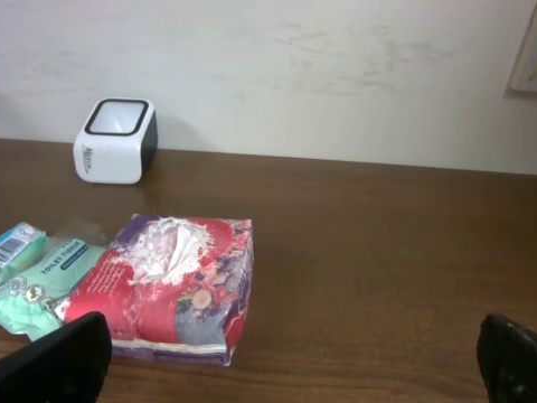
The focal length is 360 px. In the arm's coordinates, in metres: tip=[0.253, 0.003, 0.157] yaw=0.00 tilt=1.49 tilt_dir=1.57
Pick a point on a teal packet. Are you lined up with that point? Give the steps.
Teal packet: at (19, 307)
Going straight down, the gripper lands: below the picture
Offset right in the picture ≈ -0.189 m
Offset up in the picture ≈ 0.120 m
Picture right, in the arm's axes = (cos(yaw), sin(yaw)) = (cos(0.00), sin(0.00)) = (1.000, 0.000)
Picture up, in the arm's axes = (-sin(yaw), cos(yaw)) = (0.000, 1.000)
Move = offset right × picture right + offset up × picture up = -0.189 × (1.000, 0.000) + 0.120 × (0.000, 1.000) = (-0.189, 0.120) m
New position = tip + move = (0.253, 0.003) + (-0.189, 0.120) = (0.064, 0.123) m
Length of the move = √((-0.189)² + 0.120²) = 0.224 m
Lined up (within 0.02 m)? 0.224 ≥ 0.02, so no
